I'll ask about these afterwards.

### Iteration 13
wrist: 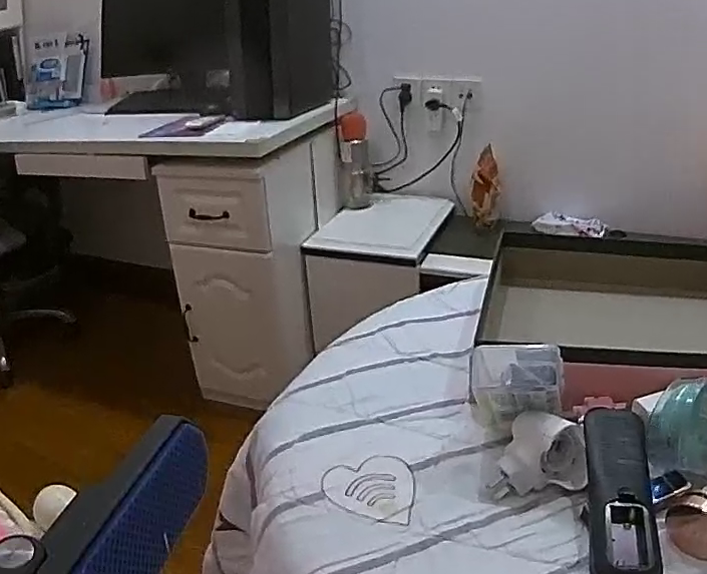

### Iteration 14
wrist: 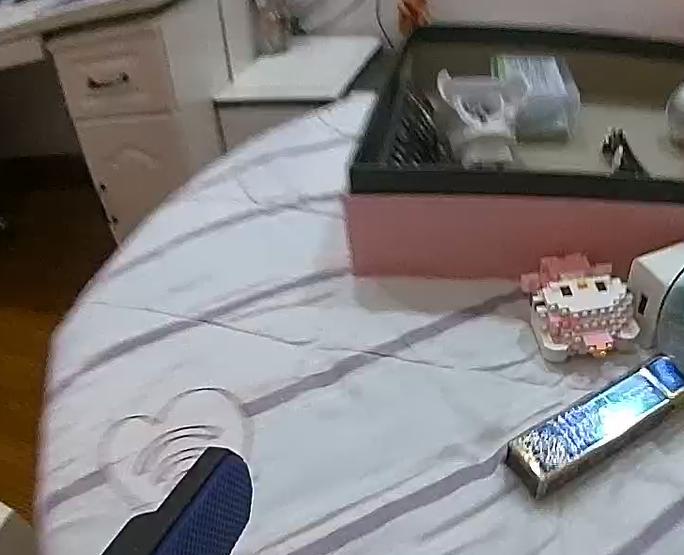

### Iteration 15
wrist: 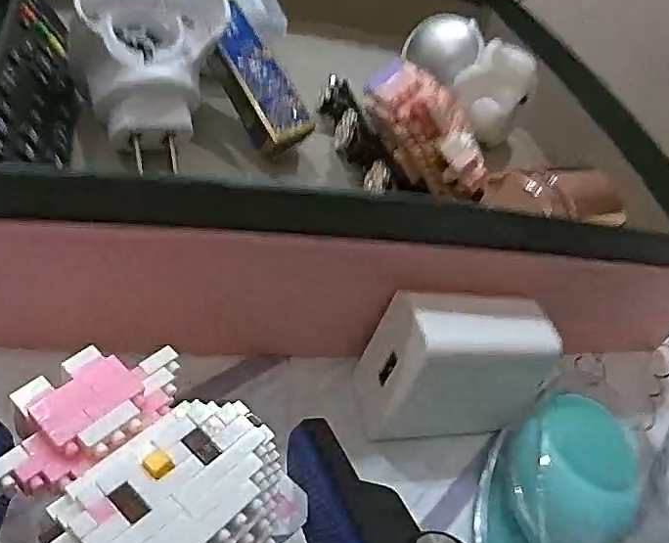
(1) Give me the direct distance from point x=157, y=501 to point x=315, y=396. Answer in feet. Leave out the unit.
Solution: 0.3
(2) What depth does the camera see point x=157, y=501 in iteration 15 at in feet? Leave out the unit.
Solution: 0.3
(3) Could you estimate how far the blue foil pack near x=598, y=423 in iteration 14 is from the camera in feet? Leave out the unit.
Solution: 0.6
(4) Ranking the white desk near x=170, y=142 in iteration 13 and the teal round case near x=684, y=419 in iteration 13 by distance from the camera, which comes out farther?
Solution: white desk
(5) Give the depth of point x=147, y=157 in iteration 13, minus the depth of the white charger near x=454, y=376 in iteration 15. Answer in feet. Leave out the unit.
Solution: 4.1
